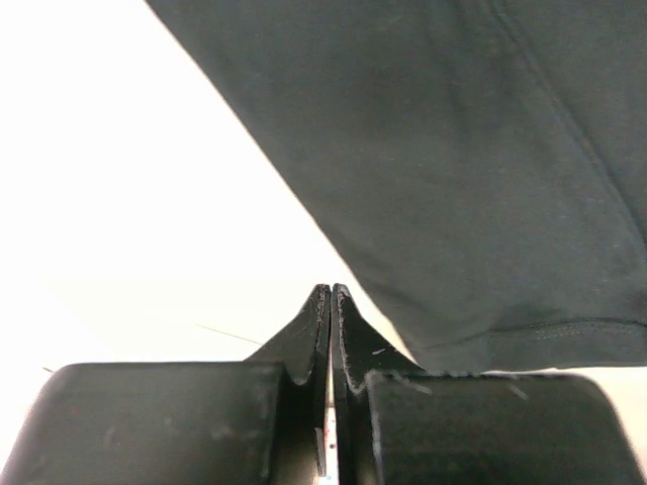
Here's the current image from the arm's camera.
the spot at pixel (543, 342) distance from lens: 22.0 centimetres.
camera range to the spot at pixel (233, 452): 3.0 centimetres.
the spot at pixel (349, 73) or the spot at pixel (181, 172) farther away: The spot at pixel (181, 172).
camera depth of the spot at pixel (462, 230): 19.7 centimetres.
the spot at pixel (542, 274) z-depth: 19.3 centimetres.
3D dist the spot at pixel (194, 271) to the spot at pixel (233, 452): 31.6 centimetres.
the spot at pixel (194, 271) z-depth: 32.8 centimetres.
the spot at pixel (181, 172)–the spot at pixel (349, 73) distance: 13.9 centimetres.
